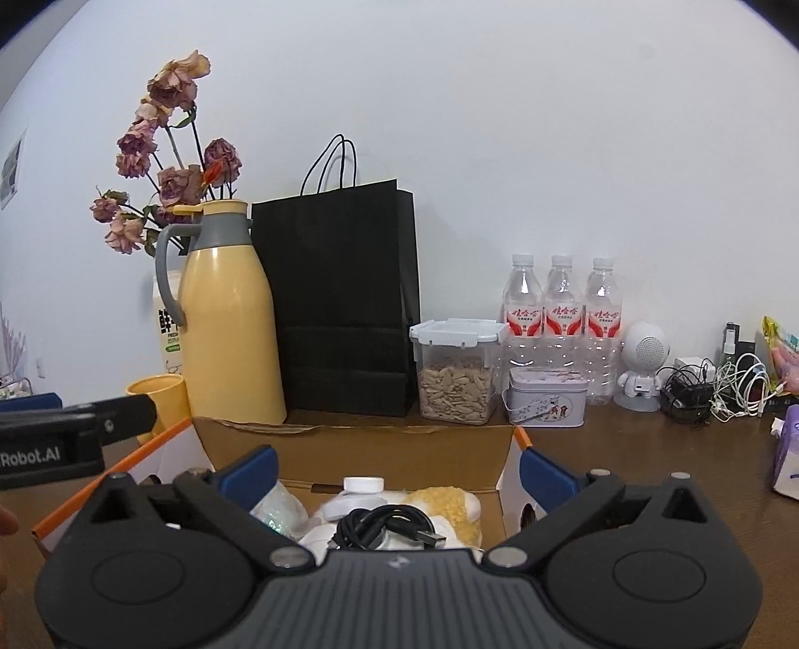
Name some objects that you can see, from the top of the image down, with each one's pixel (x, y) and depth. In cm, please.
1. dried pink flower: [158, 114], 40.5 cm
2. dried pink flower: [139, 138], 36.5 cm
3. dried pink flower: [219, 149], 42.5 cm
4. dried pink flower: [135, 164], 44.9 cm
5. dried pink flower: [177, 186], 41.9 cm
6. dried pink flower: [104, 209], 49.1 cm
7. dried pink flower: [124, 235], 44.7 cm
8. black paper bag: [340, 266], 50.2 cm
9. plastic water bottle: [564, 305], 50.2 cm
10. plastic water bottle: [522, 308], 51.4 cm
11. yellow thermos jug: [222, 310], 41.1 cm
12. plastic water bottle: [601, 343], 48.9 cm
13. white robot figurine: [645, 348], 46.6 cm
14. clear plastic container: [459, 362], 46.8 cm
15. yellow mug: [168, 392], 42.2 cm
16. cardboard box: [314, 462], 33.6 cm
17. yellow plush toy: [461, 507], 22.2 cm
18. black coiled cable: [362, 529], 17.4 cm

